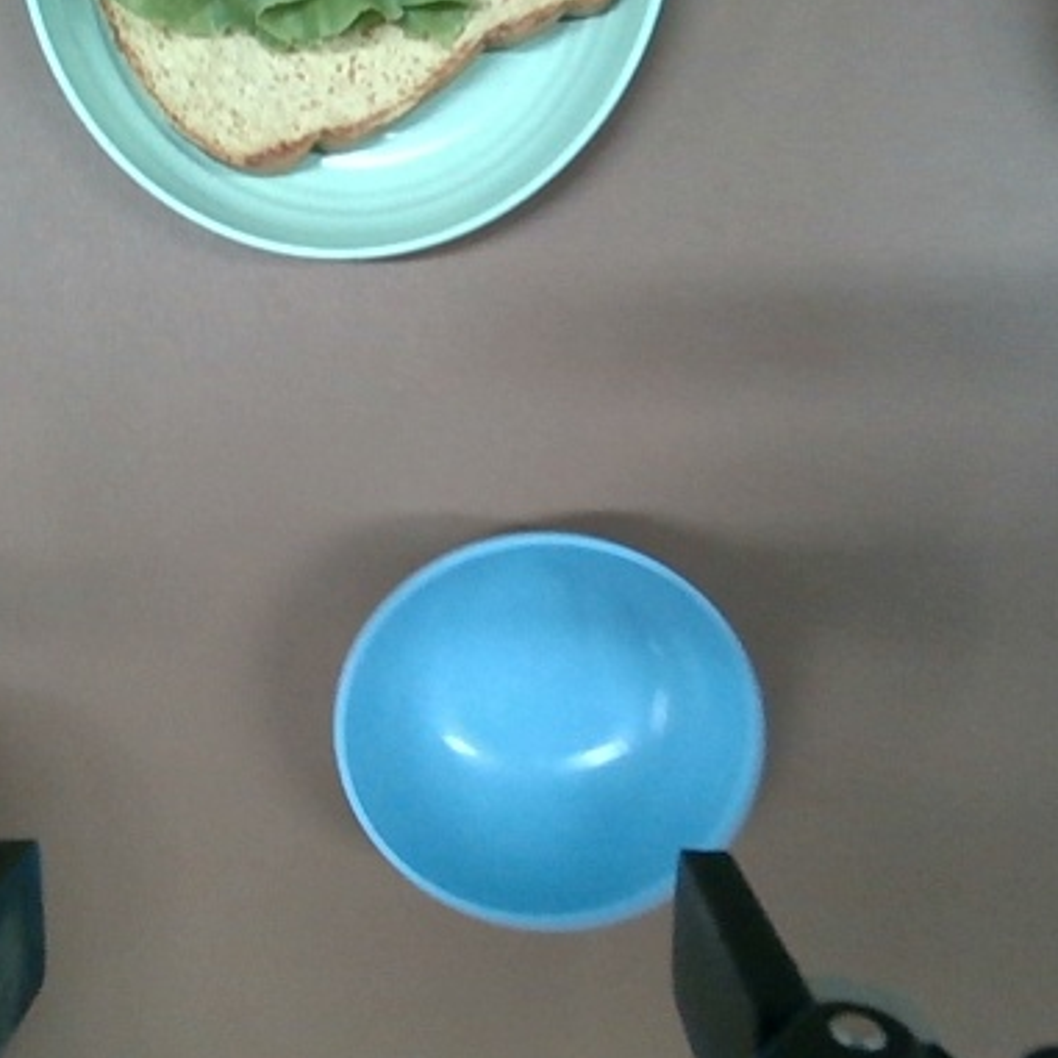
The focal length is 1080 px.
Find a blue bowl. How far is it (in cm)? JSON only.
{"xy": [551, 717], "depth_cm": 38.6}
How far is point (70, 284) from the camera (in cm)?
37.6
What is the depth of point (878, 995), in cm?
40.9
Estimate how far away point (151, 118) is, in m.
0.347
